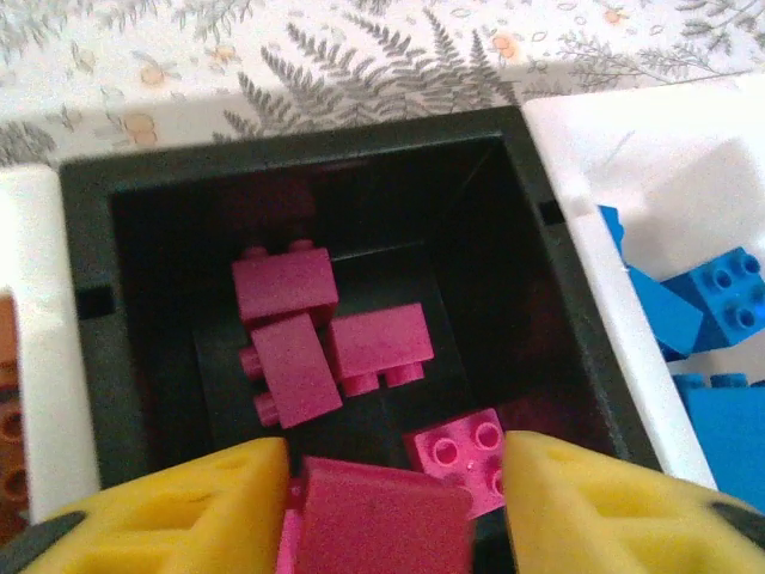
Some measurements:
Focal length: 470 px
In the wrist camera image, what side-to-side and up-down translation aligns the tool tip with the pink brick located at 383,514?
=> 0.2 cm to the left / 0.5 cm down
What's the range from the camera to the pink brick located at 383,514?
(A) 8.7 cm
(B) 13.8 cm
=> A
